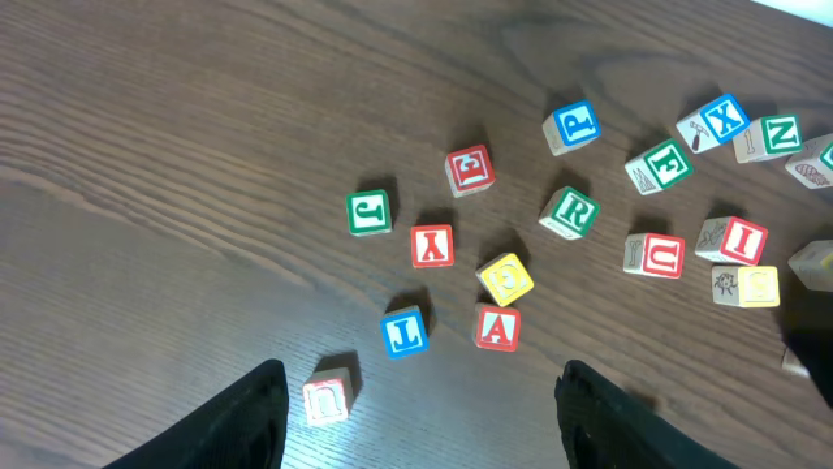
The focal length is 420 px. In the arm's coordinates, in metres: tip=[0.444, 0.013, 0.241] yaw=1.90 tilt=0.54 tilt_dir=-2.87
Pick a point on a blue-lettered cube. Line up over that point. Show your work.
Blue-lettered cube: pixel (404, 325)
Going straight down, the gripper lands at: (408, 301)
Gap right in the picture ≈ -0.004 m
Gap up in the picture ≈ -0.015 m
Picture right, in the arm's axes = (cos(yaw), sin(yaw)) = (cos(1.90), sin(1.90)) = (-0.323, 0.946)
Picture up, in the arm's axes = (-sin(yaw), cos(yaw)) = (-0.946, -0.323)
Move = gap right * picture right + gap up * picture up = -0.004 * (-0.323, 0.946) + (-0.015) * (-0.946, -0.323) = (0.015, 0.001) m
New position = tip + move = (0.444, 0.013) + (0.015, 0.001) = (0.459, 0.014) m
Length of the move = sqrt(0.015^2 + 0.001^2) = 0.015 m
Lined up before moving (within 0.02 m)? 0.015 < 0.02, so yes
